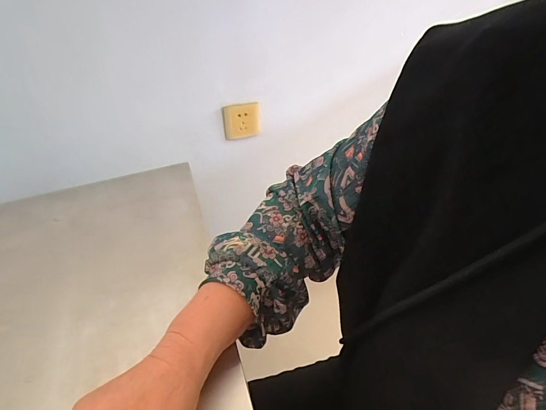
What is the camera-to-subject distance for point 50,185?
31.73 inches

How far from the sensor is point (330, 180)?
1.034 feet

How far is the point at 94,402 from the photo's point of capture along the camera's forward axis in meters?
0.219

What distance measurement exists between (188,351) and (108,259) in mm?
204

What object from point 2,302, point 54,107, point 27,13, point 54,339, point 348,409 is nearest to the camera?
point 54,339

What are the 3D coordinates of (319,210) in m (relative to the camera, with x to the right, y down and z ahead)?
(0.045, 0.005, 0.324)

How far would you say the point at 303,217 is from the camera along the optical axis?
335mm

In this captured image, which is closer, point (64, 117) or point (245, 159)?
point (64, 117)

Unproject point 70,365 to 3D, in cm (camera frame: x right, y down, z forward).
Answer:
(-18.2, 14.4, 30.0)

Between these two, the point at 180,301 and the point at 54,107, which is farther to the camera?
the point at 54,107

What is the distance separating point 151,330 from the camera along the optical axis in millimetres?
321

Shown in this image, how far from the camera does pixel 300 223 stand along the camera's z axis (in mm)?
338

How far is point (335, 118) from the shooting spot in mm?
915

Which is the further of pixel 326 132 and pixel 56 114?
pixel 326 132

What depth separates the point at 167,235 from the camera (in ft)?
1.390

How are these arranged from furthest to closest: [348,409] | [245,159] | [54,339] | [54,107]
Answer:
[245,159] → [54,107] → [348,409] → [54,339]

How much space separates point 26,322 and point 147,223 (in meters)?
0.162

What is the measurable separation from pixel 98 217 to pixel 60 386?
0.216m

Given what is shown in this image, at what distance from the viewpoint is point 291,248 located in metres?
0.330

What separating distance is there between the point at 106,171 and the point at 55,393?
64.3 centimetres

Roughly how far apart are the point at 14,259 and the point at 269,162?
0.623m

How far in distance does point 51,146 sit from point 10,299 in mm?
488

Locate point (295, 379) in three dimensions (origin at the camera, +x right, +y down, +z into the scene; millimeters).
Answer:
(31, 238, 459)
